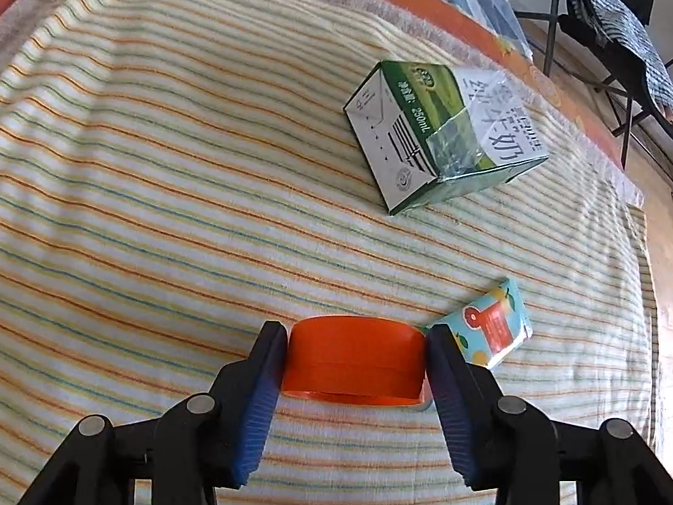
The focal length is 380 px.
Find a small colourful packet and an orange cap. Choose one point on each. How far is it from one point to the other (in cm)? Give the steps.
Small colourful packet: pixel (489, 327), depth ≈ 17.6 cm
Orange cap: pixel (339, 357), depth ≈ 10.0 cm
Difference across the image ≈ 7.3 cm
Depth difference = 17.6 − 10.0 = 7.6 cm
Distance = √(difference across the image² + depth difference²) = √(7.3² + 7.6²) = 10.5 cm
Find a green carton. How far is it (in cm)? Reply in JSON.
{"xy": [438, 133], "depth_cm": 15.4}
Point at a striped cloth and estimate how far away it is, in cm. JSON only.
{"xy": [159, 183], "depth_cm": 13.5}
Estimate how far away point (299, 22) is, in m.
0.201
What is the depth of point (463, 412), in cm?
7.7
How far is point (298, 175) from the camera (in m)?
0.164
